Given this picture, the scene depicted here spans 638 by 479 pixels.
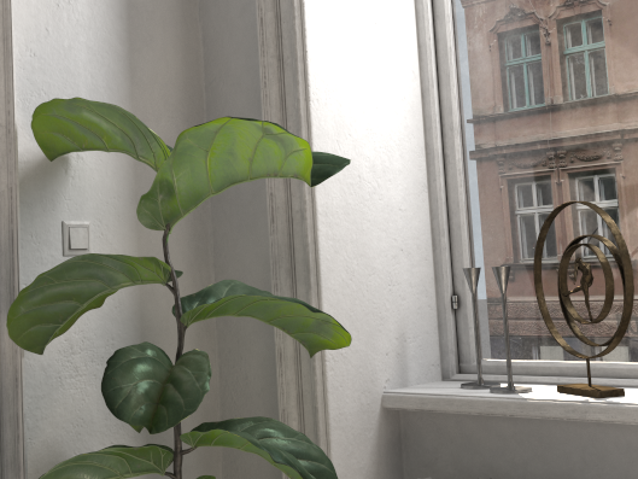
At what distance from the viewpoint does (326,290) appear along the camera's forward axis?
2.54 m

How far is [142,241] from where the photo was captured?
2596mm

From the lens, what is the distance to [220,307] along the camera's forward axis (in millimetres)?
2197

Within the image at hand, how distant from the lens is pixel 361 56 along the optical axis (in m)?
2.70

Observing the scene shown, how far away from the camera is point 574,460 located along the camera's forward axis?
2.42 metres

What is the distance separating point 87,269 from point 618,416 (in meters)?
1.13

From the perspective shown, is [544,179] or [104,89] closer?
[104,89]

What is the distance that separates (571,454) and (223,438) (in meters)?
0.80

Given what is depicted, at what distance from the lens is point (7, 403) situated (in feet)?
7.39

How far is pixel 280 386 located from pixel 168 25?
95 centimetres

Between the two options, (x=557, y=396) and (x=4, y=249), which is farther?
(x=557, y=396)

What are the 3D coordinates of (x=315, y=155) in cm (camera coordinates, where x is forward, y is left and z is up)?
(206, 1, 16)

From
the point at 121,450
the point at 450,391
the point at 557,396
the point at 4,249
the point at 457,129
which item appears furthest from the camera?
the point at 457,129

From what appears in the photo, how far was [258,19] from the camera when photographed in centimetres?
258

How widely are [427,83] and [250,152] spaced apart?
38.6 inches

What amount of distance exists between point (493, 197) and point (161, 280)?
102 cm

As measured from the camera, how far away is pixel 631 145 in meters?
2.57

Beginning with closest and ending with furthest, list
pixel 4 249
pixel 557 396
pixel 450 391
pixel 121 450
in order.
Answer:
pixel 121 450 < pixel 4 249 < pixel 557 396 < pixel 450 391

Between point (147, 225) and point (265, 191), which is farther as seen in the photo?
point (265, 191)

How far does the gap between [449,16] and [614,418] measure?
1152 mm

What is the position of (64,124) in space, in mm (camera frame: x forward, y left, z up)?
(2288, 555, 249)

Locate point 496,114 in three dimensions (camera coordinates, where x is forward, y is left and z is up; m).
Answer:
(2.80, -0.46, 0.33)

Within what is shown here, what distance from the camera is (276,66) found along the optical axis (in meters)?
2.58
